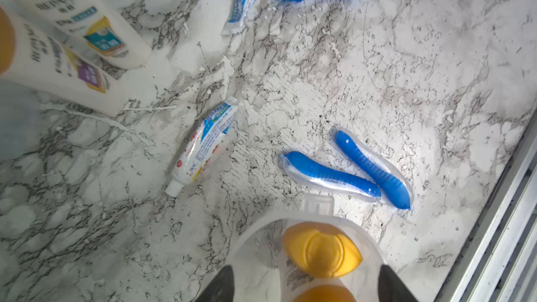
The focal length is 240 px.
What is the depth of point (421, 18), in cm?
27.7
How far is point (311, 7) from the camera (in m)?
0.26
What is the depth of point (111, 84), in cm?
20.3
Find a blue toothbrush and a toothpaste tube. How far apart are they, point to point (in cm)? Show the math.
Blue toothbrush: pixel (395, 189), depth ≈ 23.2 cm
Toothpaste tube: pixel (212, 128), depth ≈ 21.7 cm
Difference across the image ≈ 18.2 cm
Depth difference = 23.2 - 21.7 = 1.5 cm
Straight-line distance = √(difference across the image² + depth difference²) = √(18.2² + 1.5²) = 18.3 cm
